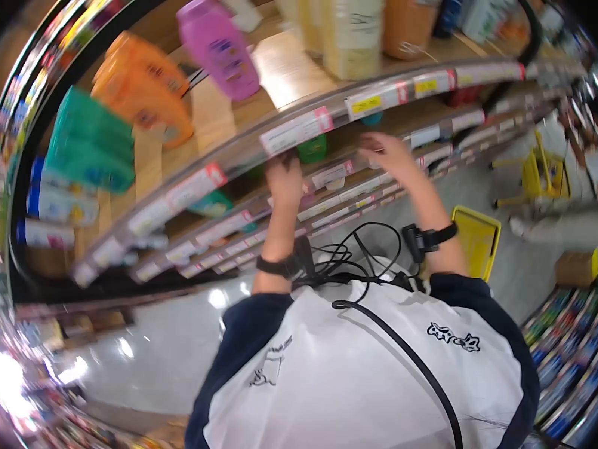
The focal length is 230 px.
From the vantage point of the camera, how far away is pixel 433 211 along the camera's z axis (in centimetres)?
32.2

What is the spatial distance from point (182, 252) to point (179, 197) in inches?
11.11

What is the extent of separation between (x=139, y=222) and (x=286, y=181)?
0.25 metres

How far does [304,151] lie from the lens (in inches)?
17.22

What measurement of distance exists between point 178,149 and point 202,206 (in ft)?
0.47

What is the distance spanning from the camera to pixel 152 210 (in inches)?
11.69

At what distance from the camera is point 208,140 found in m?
0.29

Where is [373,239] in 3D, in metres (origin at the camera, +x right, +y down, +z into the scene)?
(0.441, 0.086, 1.310)

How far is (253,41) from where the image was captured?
296mm

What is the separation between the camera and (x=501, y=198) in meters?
1.16

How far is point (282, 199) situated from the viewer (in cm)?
37.5

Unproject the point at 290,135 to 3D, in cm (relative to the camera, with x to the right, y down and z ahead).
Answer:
(-1.1, -11.7, 28.6)

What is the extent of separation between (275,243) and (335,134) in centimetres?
25.8

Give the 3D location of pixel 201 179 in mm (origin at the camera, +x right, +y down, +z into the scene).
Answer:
(-134, -63, 293)

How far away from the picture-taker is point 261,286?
36.9 cm

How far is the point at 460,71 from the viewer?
0.25m

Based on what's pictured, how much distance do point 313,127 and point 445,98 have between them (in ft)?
1.49
